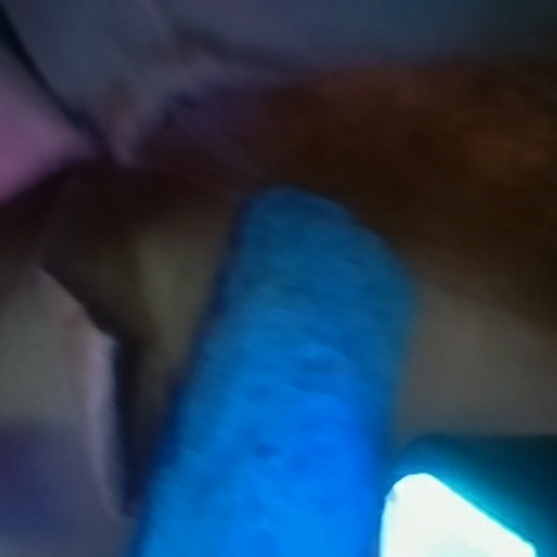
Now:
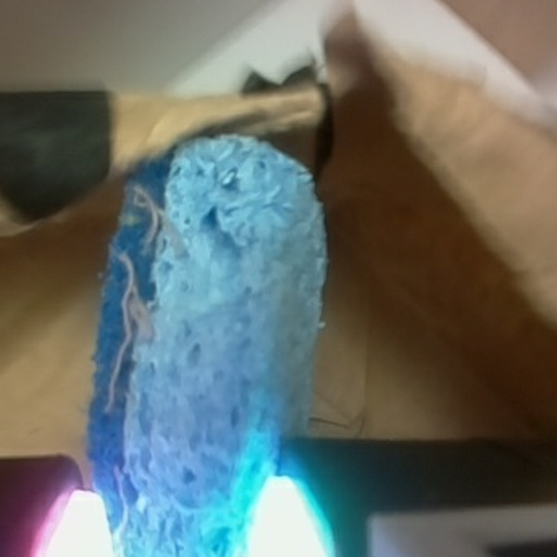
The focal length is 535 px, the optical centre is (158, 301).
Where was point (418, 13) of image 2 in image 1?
out of view
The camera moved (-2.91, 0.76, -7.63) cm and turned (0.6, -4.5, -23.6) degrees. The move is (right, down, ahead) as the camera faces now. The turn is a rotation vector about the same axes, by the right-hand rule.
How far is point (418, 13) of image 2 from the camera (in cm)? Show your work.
Same point in image 1: out of view, so can't triangulate
Estimated depth ≈ 17.6 cm
